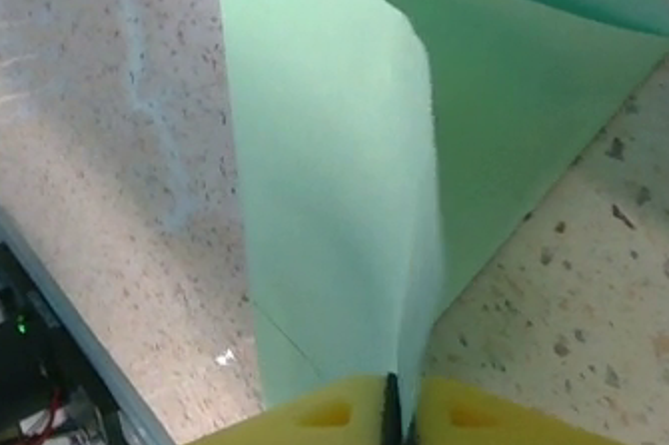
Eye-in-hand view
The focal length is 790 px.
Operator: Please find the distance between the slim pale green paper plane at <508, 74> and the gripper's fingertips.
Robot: 48 millimetres
